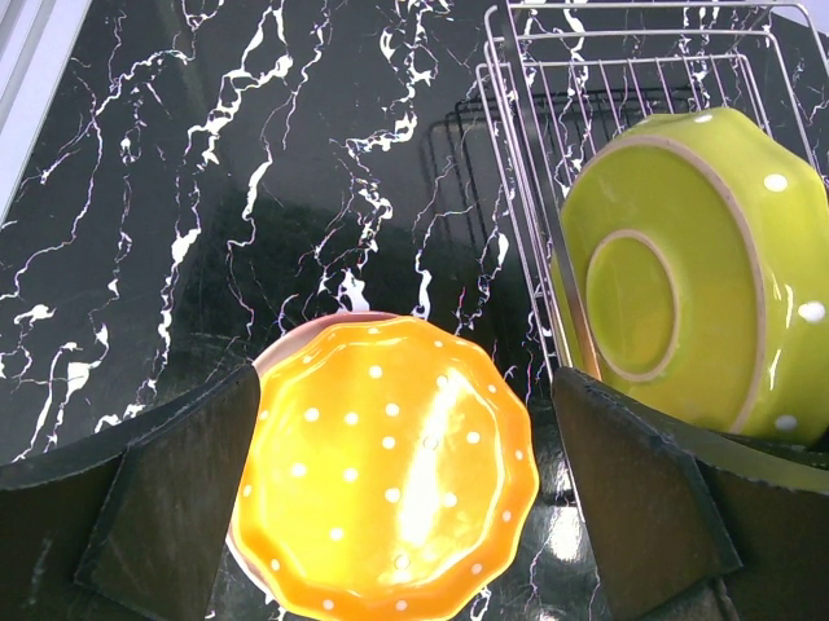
Q1. From the fingertips, how far forward (along the gripper axis) is the orange plate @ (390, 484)?
A1. 4.7 cm

Q2. What lateral correction lines the TCP up with the orange plate?
A2. 1.5 cm left

